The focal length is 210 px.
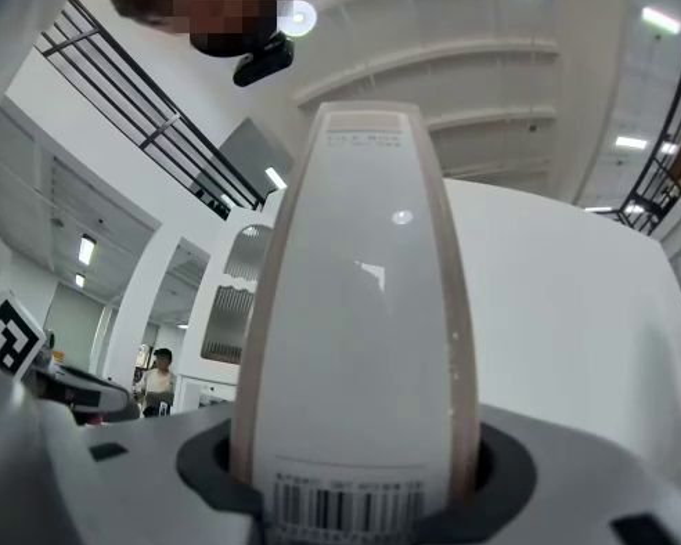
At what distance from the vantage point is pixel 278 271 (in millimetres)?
76

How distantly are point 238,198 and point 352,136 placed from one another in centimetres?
345.7

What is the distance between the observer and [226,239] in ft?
2.407

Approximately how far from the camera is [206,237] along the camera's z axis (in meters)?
1.904

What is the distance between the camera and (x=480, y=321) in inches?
38.17

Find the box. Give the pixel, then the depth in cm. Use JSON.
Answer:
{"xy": [361, 291], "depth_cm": 7.3}

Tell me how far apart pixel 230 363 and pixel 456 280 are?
698 millimetres

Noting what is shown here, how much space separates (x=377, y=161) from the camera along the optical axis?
3.87 inches

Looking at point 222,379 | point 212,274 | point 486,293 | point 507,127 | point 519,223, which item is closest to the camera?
point 222,379

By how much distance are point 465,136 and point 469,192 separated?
2940 millimetres

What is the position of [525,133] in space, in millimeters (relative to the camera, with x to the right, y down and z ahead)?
(3431, -2728, 2747)

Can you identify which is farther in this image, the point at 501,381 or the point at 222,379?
the point at 501,381

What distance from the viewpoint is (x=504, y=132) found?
114.71 inches

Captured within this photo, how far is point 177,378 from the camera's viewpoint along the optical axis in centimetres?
50.2

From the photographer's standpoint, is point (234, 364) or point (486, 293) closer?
point (234, 364)

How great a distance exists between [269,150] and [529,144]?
4.960m

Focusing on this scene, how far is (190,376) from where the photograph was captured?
51.2 centimetres

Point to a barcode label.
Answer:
[346, 505]

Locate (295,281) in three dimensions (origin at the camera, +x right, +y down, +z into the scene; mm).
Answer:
(-16, 3, 75)
